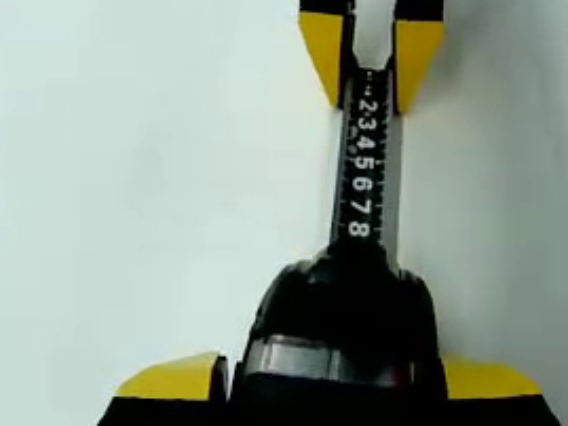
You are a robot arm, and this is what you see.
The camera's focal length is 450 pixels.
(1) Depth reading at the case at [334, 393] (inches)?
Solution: The depth is 3.5 inches.
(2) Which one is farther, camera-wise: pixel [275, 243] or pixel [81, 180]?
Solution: I think pixel [81, 180].
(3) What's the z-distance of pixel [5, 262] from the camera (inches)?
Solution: Roughly 8.2 inches.
